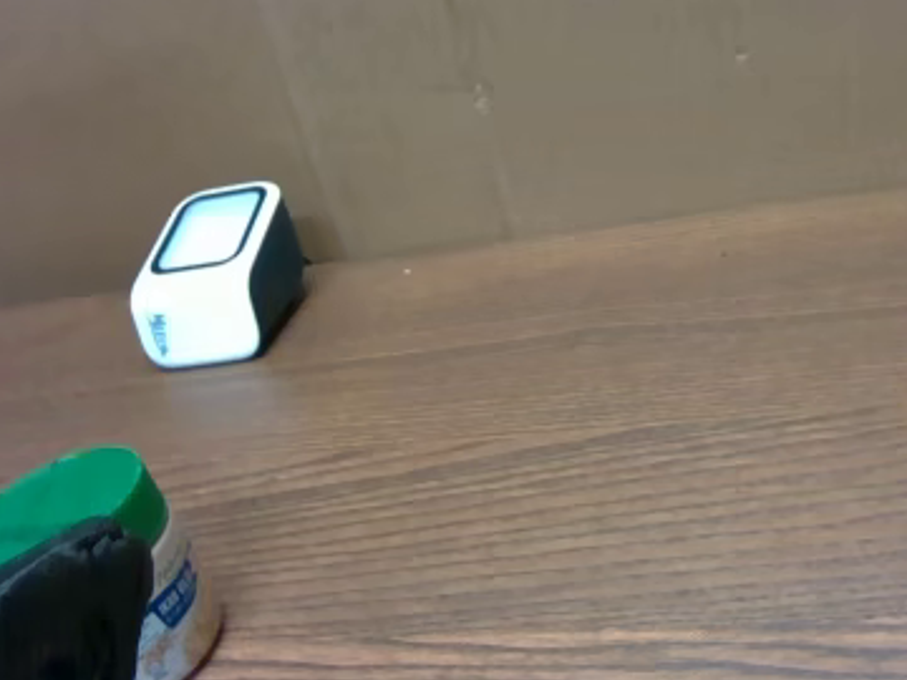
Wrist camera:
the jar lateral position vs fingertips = 18 centimeters left
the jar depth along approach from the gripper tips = 18 centimeters
